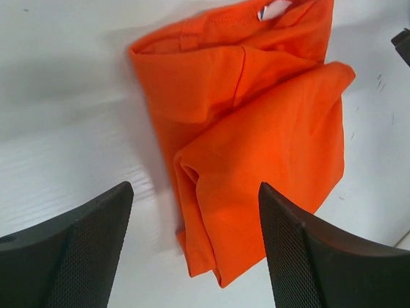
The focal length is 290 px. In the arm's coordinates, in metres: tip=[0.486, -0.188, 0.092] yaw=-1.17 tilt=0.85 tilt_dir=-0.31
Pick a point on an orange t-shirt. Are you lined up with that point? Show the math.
Orange t-shirt: pixel (264, 114)
Where the gripper would land if lowered straight down: (134, 154)
Gap right in the picture ≈ 0.082 m
Gap up in the picture ≈ 0.028 m
Picture right, in the arm's axes = (cos(yaw), sin(yaw)) = (cos(-1.17), sin(-1.17)) = (0.390, -0.921)
Picture up, in the arm's axes = (-sin(yaw), cos(yaw)) = (0.921, 0.390)
Move = gap right × picture right + gap up × picture up = 0.082 × (0.390, -0.921) + 0.028 × (0.921, 0.390) = (0.058, -0.065) m
New position = tip + move = (0.486, -0.188) + (0.058, -0.065) = (0.544, -0.253) m
Length of the move = √(0.058² + (-0.065)²) = 0.087 m
Lined up (within 0.02 m)? 0.087 ≥ 0.02, so no
